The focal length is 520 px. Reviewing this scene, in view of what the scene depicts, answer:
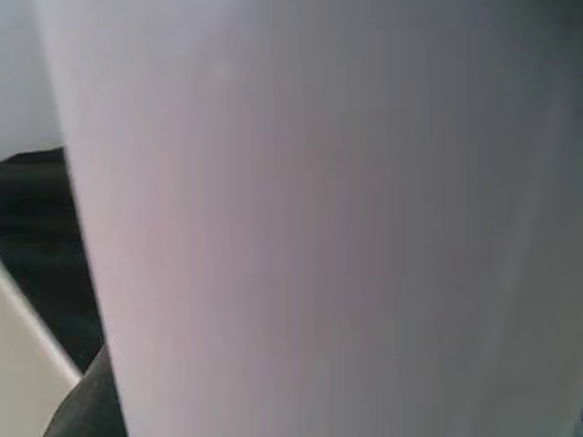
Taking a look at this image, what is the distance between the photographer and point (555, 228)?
0.155 ft

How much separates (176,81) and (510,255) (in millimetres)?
33

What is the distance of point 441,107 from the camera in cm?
4.3

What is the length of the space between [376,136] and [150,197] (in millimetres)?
23

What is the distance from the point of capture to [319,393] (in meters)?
0.053

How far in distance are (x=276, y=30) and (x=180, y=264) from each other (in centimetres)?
2.4

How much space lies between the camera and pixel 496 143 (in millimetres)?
44

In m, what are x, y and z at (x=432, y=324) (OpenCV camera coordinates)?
(0.013, 0.010, 0.049)

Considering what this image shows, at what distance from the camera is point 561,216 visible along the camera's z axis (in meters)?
0.047

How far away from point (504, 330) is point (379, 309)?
0.041 ft

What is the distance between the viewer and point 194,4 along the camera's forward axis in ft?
0.142

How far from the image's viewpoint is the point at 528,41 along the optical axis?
4.2cm

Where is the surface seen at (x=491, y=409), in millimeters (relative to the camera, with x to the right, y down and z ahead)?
(21, 20, 55)

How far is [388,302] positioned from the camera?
48mm

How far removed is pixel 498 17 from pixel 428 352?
3.0 cm

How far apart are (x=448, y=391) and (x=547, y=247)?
17 mm

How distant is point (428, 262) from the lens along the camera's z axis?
0.154ft

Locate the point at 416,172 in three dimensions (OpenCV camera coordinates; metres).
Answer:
(0.010, -0.004, 0.044)
